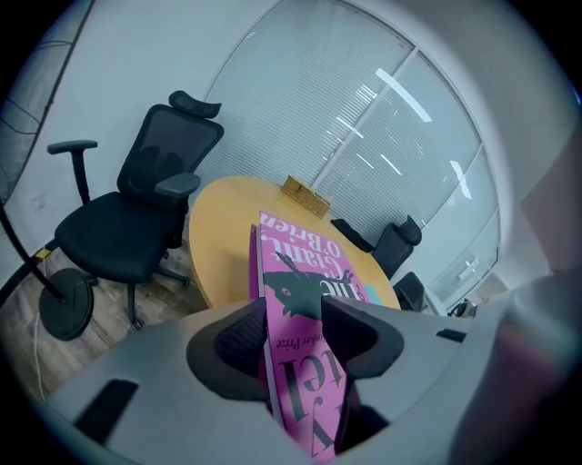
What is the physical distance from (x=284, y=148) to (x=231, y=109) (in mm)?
474

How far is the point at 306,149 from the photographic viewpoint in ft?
2.707

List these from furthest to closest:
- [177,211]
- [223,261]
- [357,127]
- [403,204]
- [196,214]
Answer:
[403,204] > [357,127] > [177,211] > [196,214] > [223,261]

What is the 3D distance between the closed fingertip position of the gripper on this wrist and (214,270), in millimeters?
166

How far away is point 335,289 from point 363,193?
0.987 meters

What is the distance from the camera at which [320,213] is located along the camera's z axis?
77.3 centimetres

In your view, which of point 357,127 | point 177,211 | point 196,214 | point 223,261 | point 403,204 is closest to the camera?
point 223,261

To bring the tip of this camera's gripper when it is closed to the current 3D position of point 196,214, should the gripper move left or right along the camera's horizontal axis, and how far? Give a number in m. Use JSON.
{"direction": "left", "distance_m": 0.220}

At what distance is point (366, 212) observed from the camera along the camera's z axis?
3.263 feet

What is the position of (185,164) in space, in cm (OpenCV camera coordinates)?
(-55.7, -35.2, 57.5)

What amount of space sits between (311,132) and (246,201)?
687mm

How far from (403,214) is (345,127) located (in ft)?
2.721

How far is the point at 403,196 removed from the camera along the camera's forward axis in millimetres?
896

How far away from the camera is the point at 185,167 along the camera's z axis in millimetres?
576

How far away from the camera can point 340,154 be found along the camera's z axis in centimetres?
81.7

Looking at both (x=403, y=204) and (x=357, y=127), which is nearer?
(x=357, y=127)

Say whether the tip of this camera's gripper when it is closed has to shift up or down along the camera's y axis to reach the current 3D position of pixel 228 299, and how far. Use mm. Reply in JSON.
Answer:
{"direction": "down", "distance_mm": 49}

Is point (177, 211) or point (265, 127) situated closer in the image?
point (177, 211)

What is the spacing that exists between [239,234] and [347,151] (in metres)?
0.886

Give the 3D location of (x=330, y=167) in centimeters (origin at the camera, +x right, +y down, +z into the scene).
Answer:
(26.1, -43.4, 86.2)

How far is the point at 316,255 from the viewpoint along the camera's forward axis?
144mm

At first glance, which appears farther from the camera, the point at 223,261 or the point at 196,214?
the point at 196,214

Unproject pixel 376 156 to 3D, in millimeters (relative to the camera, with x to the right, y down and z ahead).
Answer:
(586, -519, 792)

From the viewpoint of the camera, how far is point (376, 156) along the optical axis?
79.2 centimetres

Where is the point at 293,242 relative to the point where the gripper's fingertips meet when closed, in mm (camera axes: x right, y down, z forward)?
(-7, -42, 30)

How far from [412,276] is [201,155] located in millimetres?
1913

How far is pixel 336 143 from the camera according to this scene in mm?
791
